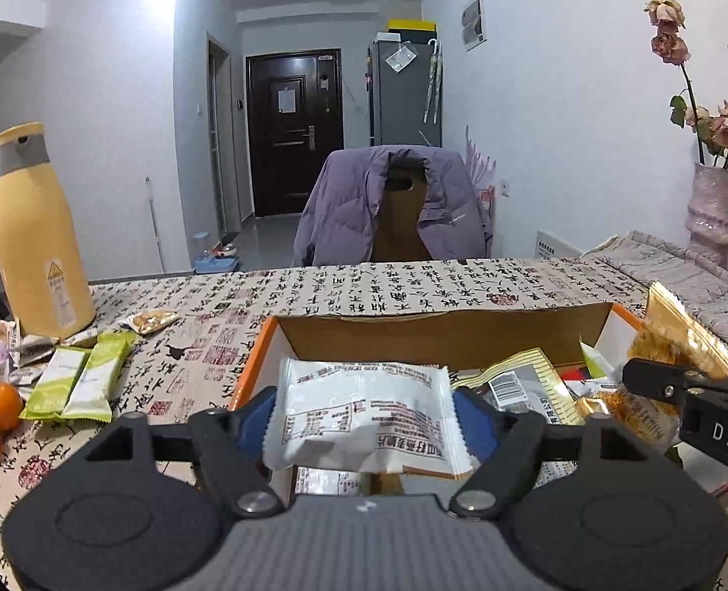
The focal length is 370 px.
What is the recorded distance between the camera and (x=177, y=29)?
6.351 feet

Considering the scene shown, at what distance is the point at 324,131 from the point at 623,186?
155.33 inches

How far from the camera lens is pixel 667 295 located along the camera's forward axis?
141 mm

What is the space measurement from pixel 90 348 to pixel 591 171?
1.413 meters

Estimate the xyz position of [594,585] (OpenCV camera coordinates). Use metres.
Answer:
(0.032, 0.040, 0.032)

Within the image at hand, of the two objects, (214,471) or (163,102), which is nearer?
(214,471)

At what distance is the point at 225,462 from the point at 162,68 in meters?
2.837

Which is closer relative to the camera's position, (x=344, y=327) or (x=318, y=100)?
(x=344, y=327)

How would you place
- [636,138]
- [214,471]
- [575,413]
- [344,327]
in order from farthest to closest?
1. [636,138]
2. [344,327]
3. [575,413]
4. [214,471]

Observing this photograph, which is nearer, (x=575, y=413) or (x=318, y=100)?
(x=575, y=413)

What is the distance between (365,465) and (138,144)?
282.1 centimetres

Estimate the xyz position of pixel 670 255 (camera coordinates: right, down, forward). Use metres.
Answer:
(0.650, -0.089, 0.595)

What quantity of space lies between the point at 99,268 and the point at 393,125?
102.39 inches

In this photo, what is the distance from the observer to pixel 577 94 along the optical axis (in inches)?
41.24

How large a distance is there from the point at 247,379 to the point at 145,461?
158mm

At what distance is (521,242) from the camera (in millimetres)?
1667

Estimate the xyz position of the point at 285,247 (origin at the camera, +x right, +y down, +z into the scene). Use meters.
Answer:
(-0.696, -0.427, 3.279)

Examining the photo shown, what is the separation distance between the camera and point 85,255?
2.377 m

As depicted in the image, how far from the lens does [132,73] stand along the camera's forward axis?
1927 mm

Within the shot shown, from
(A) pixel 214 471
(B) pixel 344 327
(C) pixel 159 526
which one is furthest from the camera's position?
(B) pixel 344 327

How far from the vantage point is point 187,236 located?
2.504 metres

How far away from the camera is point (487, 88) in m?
1.809

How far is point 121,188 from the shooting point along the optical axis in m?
2.246
